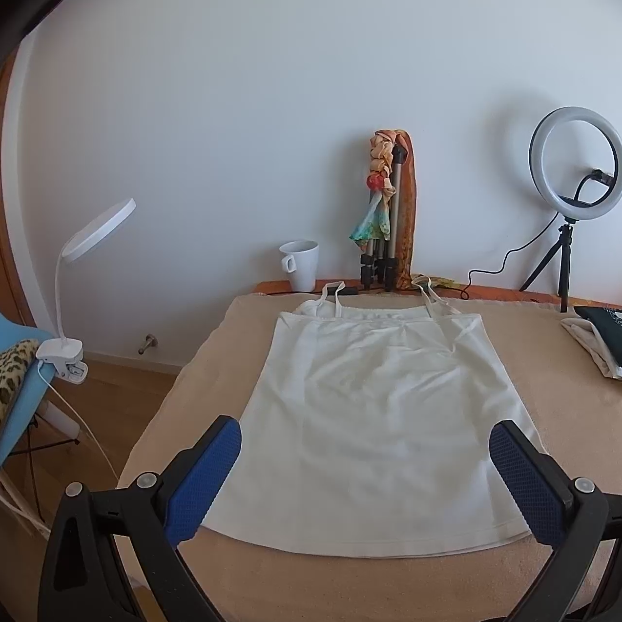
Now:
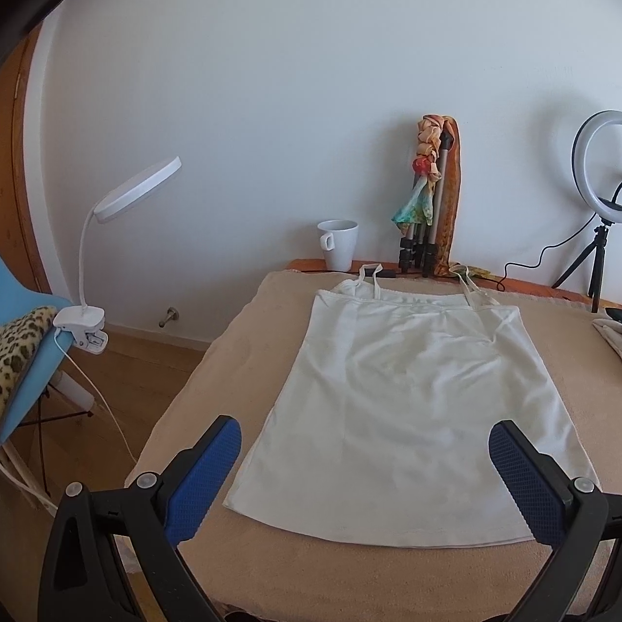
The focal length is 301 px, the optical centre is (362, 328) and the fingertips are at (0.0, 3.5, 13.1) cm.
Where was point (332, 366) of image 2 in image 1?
[290, 388]
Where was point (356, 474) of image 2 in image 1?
[313, 489]
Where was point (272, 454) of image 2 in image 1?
[236, 473]
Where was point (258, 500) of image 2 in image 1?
[225, 515]
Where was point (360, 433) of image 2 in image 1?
[317, 451]
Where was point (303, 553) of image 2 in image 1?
[267, 564]
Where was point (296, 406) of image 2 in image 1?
[257, 428]
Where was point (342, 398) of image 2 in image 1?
[299, 418]
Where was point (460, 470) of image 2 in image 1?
[417, 481]
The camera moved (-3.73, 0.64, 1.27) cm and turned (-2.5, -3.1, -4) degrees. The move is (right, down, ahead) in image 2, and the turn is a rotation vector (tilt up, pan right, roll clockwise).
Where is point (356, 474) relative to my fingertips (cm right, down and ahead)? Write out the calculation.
Same point in image 1: (313, 489)
Lens distortion: too large to triangulate
Depth by eye: about 25.4 cm
Right of the camera: about -0.6 cm
Down from the camera: about 13.4 cm
Offset = (right, down, depth) - fingertips = (-0.6, 13.4, 25.4) - (0.0, 3.5, 13.1) = (-0.6, 9.9, 12.3) cm
If I closed now, would that point be between the fingertips? no
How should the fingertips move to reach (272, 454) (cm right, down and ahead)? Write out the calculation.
Same point in image 1: (236, 473)
Lens distortion: too large to triangulate
Depth by eye: about 26.2 cm
Right of the camera: about -8.7 cm
Down from the camera: about 12.1 cm
Offset = (right, down, depth) - fingertips = (-8.7, 12.1, 26.2) - (0.0, 3.5, 13.1) = (-8.7, 8.6, 13.1) cm
If I closed now, would that point be between the fingertips? no
